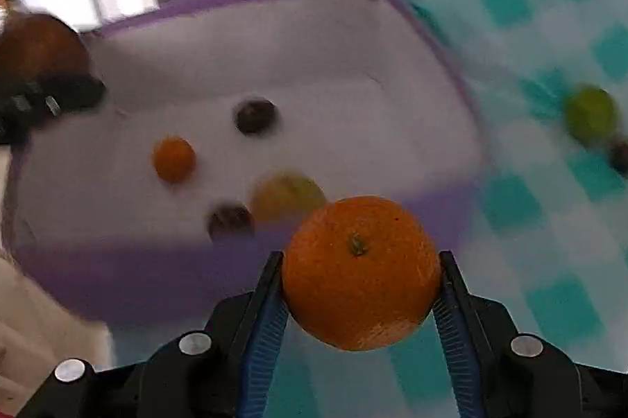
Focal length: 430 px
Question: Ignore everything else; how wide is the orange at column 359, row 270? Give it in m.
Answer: That'd be about 0.041 m.

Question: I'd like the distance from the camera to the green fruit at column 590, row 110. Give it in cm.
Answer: It's 38.0 cm away.

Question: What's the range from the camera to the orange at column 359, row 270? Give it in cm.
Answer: 10.1 cm from the camera.

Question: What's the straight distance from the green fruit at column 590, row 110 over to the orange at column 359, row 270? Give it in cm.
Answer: Approximately 36.9 cm.

